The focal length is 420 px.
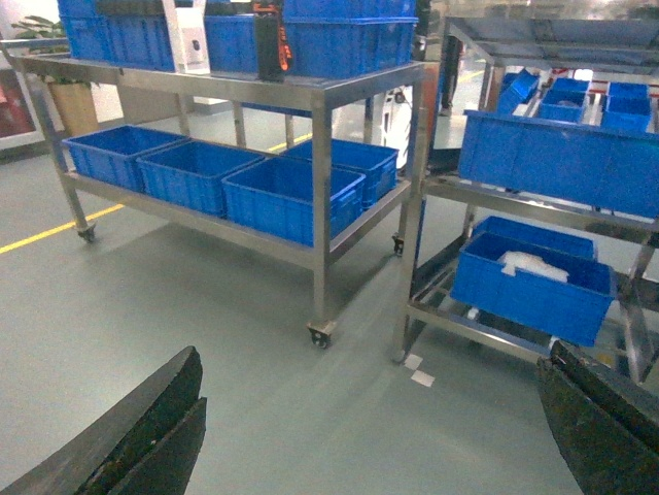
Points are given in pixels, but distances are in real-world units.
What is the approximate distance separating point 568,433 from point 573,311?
1.234 metres

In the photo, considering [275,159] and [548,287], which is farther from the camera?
[275,159]

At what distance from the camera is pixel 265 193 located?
1.379 metres

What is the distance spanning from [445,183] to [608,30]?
1.497 ft

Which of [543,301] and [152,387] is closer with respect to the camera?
[152,387]

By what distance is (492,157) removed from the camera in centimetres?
105.1

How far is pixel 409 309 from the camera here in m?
1.315

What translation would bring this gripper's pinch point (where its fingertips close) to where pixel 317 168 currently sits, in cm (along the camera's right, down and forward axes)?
(-7.3, -27.3, 106.9)

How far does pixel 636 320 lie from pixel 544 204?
2.373ft

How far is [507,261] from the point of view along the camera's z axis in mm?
1224

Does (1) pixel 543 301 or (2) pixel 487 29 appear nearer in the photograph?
(2) pixel 487 29

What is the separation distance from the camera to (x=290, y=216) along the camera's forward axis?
1.365 metres

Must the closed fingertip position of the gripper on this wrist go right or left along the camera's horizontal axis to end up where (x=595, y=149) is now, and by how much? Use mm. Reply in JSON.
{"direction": "right", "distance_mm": 563}

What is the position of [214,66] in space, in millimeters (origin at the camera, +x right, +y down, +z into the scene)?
(-440, -670, 1449)

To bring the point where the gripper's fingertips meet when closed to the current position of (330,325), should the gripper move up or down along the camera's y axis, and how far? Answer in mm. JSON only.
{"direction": "down", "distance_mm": 217}

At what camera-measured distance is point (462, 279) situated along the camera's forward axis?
1.305 meters

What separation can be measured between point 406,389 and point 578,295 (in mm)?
592

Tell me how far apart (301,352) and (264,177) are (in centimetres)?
70.9

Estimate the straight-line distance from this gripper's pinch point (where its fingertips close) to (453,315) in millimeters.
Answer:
1236

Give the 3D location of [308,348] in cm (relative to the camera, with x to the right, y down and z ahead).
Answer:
(-11.7, 33.0, 152.3)

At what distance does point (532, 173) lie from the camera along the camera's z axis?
101.3 cm

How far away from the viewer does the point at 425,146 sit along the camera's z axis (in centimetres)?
105.6

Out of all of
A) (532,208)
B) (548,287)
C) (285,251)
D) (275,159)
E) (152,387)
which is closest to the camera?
(152,387)

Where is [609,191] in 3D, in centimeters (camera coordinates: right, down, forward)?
(60.9, -15.1, 94.2)

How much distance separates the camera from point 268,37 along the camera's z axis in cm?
116.4

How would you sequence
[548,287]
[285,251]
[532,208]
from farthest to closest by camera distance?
[285,251], [548,287], [532,208]

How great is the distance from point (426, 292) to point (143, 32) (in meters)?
1.369
